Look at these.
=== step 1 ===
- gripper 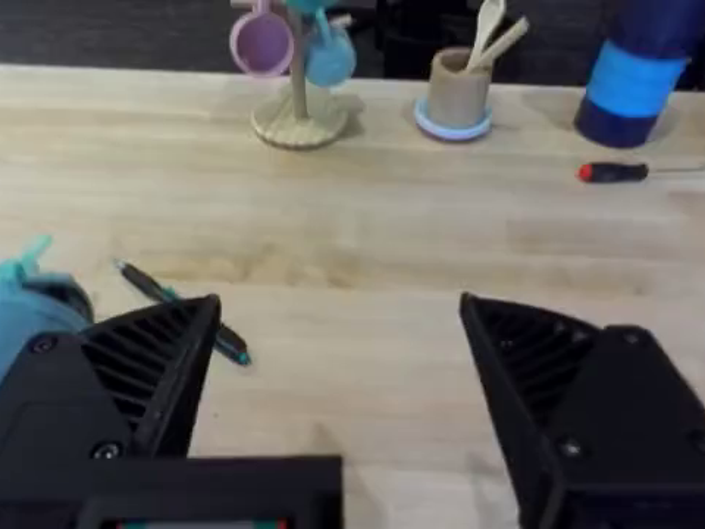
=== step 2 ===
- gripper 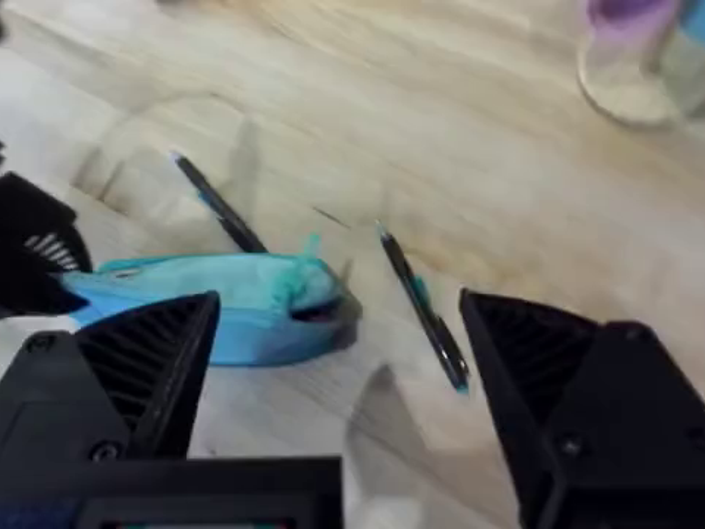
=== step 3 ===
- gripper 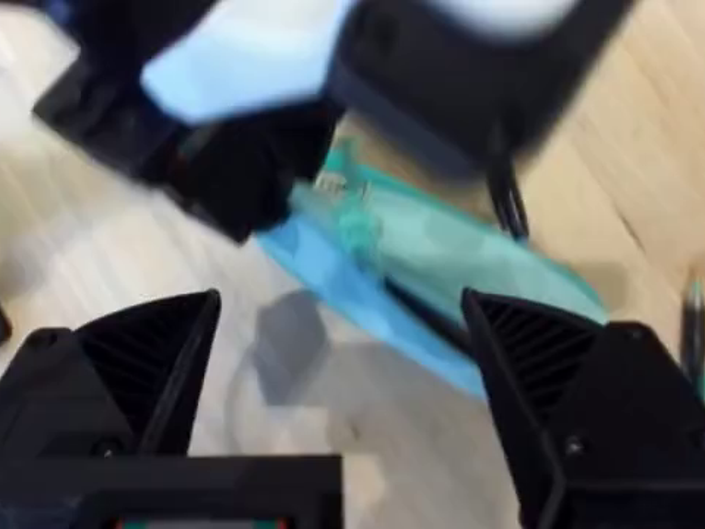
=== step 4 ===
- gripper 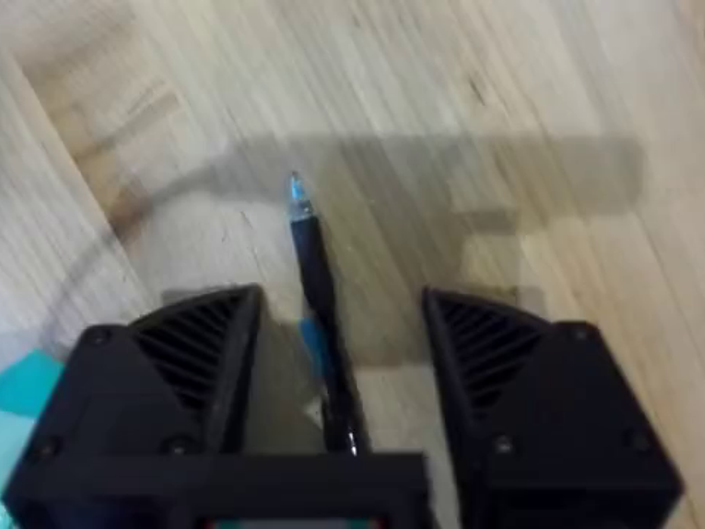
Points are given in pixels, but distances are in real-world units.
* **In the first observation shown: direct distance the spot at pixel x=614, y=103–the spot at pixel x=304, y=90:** 30 centimeters
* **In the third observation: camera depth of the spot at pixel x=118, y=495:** 9 centimeters
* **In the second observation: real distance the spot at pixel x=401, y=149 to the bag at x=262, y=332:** 20 centimeters
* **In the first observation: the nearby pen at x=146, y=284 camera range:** 40 centimeters
